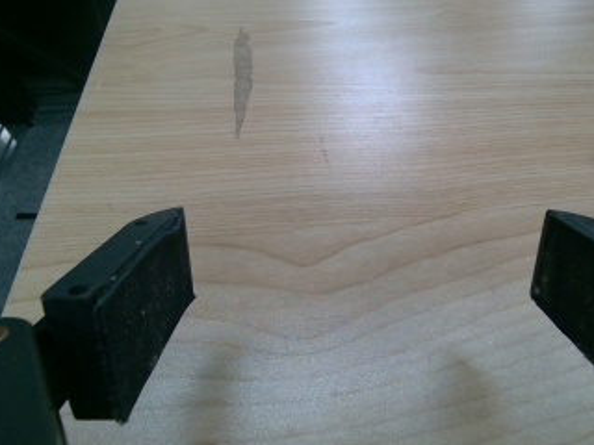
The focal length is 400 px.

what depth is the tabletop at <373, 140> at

16.9 centimetres.

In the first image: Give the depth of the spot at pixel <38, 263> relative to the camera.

13.7 centimetres.

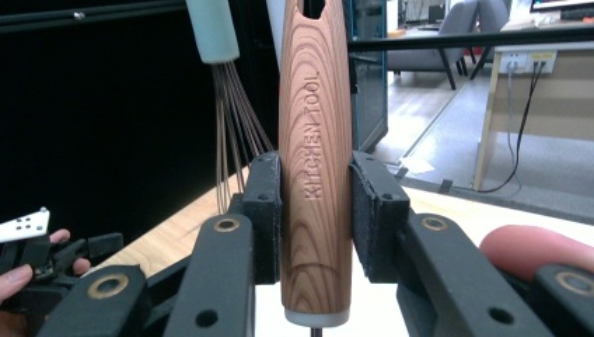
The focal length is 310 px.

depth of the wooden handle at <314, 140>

9.5 centimetres.

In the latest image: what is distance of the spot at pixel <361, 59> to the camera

156.0 centimetres.

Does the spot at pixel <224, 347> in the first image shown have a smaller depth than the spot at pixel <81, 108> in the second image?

Yes.

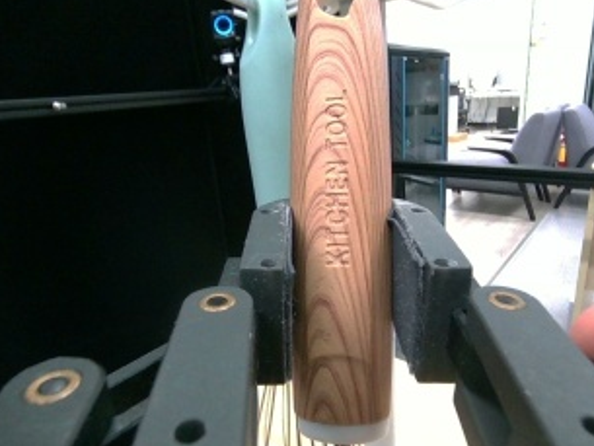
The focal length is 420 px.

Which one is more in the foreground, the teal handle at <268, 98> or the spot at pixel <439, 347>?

The spot at pixel <439, 347>.

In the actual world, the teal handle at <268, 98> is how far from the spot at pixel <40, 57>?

104.2 centimetres.

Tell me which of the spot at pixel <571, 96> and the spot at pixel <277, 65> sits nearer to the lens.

The spot at pixel <277, 65>.

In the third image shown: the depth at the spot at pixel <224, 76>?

131.1 centimetres.

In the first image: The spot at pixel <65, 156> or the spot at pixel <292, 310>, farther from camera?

The spot at pixel <65, 156>.

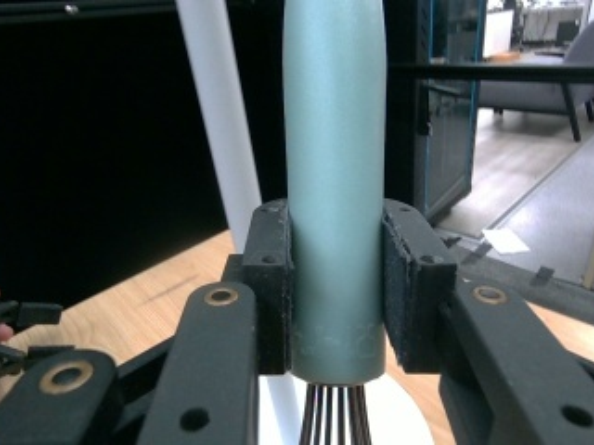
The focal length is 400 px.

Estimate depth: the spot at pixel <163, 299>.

52.4 centimetres.

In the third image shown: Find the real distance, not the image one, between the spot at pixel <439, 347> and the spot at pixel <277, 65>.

10.2 centimetres.

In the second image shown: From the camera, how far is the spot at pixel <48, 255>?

33.3 centimetres.

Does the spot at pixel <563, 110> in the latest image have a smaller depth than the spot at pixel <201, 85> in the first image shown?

No.

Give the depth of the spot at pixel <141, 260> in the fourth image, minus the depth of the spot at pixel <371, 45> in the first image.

105.4 centimetres.

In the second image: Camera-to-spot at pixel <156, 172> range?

119.7 centimetres.

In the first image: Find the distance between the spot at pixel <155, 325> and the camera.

8.2 centimetres.

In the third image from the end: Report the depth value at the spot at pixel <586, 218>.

130.4 centimetres.

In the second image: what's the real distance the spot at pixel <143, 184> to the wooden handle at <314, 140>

122.3 centimetres.

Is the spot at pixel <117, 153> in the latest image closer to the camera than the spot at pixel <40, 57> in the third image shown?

No.

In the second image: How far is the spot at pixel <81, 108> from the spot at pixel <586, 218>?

199.5 centimetres.

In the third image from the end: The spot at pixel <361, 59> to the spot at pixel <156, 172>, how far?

111.2 centimetres.

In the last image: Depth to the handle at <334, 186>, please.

9.2 centimetres.

